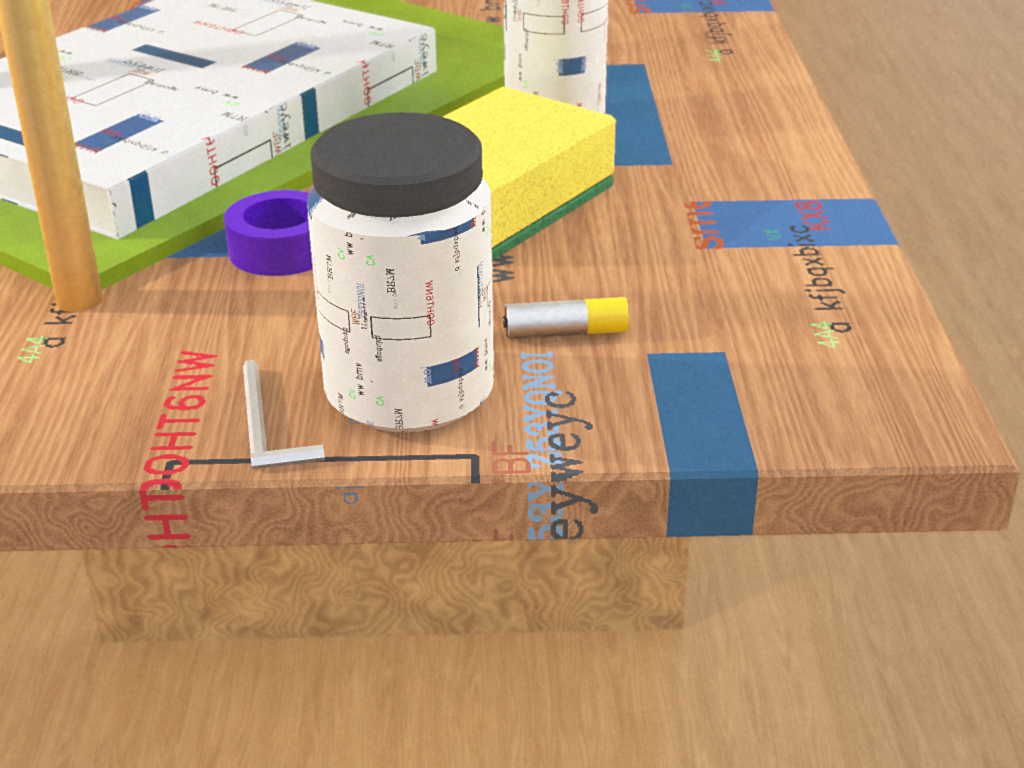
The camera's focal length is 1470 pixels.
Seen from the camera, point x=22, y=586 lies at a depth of 1621 mm.
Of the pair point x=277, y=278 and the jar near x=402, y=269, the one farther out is point x=277, y=278.
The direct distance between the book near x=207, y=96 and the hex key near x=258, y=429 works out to 265 mm.
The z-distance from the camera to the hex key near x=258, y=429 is 542 mm.
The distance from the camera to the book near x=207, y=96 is 743 mm.
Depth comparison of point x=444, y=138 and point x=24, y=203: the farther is point x=24, y=203.
